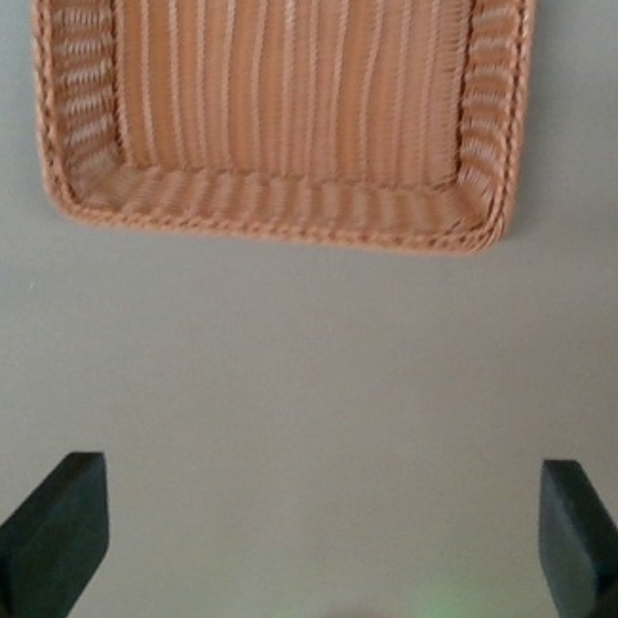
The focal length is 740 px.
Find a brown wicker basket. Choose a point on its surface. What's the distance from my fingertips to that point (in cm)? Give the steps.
Where the fingertips would meet: pixel (324, 499), depth ≈ 16.4 cm
Brown wicker basket: pixel (278, 59), depth ≈ 56.6 cm
Forward = object depth - fingertip depth = 56.6 - 16.4 = 40.2 cm
Right of the fingertips ≈ -6.1 cm
Down from the fingertips ≈ -18.6 cm
Total distance = sqrt(forward^2 + right^2 + down^2) = sqrt(40.2^2 + (-6.1)^2 + (-18.6)^2) = 44.7 cm
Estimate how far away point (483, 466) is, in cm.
65.0
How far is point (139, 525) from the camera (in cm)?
67.7
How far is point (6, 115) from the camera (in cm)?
58.7
